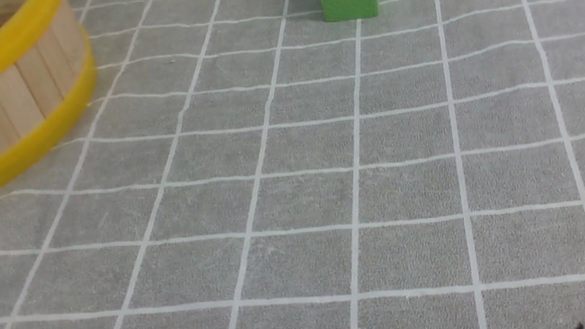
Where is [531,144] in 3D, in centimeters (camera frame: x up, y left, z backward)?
(0.9, -11.0, -32.2)

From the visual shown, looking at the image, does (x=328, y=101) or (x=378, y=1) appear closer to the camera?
(x=328, y=101)

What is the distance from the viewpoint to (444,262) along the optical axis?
0.28m

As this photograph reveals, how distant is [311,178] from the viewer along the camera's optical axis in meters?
0.33

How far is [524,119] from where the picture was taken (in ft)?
1.10

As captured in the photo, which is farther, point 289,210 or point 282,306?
point 289,210

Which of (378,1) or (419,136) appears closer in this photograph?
(419,136)

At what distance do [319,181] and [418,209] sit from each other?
0.167 feet

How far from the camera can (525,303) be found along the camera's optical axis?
10.01 inches

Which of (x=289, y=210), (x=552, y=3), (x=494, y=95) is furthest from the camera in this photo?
(x=552, y=3)

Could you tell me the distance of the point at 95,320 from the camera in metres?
0.29

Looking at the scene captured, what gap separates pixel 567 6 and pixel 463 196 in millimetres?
168

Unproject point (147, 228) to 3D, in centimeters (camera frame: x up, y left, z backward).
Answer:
(-3.0, 6.7, -32.7)

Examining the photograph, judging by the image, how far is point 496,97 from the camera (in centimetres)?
35.4

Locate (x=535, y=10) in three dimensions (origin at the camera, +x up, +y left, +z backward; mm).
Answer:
(89, -140, -409)

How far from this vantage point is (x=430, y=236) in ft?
0.95

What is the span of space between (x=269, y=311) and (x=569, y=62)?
0.687 feet

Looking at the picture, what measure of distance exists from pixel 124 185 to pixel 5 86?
76 millimetres

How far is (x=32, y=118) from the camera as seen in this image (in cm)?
37.8

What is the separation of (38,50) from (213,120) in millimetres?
95

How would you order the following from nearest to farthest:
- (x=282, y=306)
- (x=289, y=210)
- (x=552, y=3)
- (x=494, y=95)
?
(x=282, y=306)
(x=289, y=210)
(x=494, y=95)
(x=552, y=3)

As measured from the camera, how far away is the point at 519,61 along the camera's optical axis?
37.3 centimetres

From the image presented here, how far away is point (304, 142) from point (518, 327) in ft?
0.49
